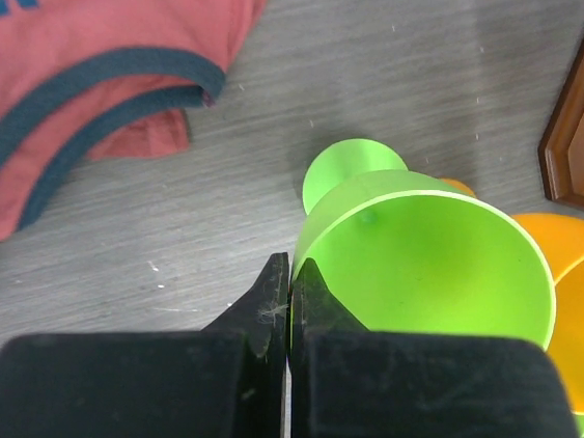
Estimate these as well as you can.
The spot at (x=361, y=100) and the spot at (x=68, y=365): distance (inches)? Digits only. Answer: 11.4
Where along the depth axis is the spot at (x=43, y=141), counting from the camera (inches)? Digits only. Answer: 9.6
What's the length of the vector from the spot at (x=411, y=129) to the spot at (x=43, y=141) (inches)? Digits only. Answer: 9.8
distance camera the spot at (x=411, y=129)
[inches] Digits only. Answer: 12.0
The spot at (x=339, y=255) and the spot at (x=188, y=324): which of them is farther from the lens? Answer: spot at (x=188, y=324)
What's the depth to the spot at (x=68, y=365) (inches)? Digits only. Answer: 1.3
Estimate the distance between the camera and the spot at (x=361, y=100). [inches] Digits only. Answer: 11.7
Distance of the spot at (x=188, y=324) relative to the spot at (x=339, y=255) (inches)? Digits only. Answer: 7.2
